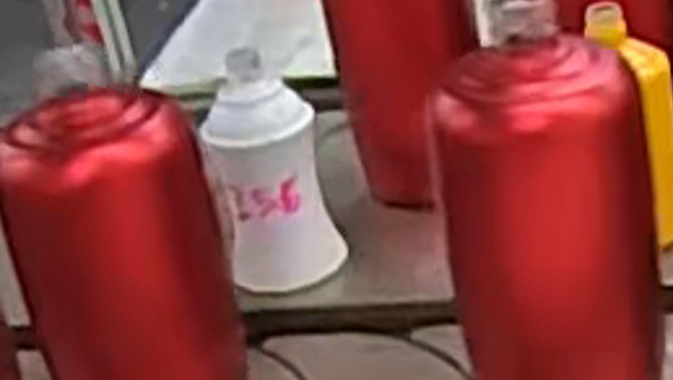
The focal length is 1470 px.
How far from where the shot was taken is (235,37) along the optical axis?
1.206m

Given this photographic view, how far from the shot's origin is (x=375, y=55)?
0.816 m

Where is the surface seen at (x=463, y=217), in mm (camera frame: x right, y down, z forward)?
(49, 10, 566)

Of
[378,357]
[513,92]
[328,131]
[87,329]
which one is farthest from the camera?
[328,131]

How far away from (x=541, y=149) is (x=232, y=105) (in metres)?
0.215

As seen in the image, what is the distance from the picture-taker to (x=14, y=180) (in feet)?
1.905

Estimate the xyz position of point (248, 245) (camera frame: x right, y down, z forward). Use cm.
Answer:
(-4.5, 2.8, 75.4)

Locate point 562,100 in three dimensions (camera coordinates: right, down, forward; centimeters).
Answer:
(8.3, -3.3, 54.1)

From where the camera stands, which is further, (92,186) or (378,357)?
(378,357)

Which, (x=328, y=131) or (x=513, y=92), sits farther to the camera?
(x=328, y=131)

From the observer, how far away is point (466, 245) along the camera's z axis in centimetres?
57.1

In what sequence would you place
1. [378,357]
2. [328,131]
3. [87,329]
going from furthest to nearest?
[328,131], [378,357], [87,329]

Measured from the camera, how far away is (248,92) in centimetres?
72.3

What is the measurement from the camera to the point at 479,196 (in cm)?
56.0

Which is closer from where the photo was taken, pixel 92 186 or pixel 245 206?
pixel 92 186

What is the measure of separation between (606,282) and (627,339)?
28 millimetres

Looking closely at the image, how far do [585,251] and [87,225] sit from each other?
195mm

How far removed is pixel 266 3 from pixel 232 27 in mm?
61

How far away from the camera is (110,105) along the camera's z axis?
1.961 ft

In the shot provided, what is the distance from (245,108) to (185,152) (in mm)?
120

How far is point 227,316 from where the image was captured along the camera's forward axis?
2.071 feet

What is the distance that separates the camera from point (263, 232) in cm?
74.7

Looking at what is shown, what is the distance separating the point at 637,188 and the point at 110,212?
0.677 ft
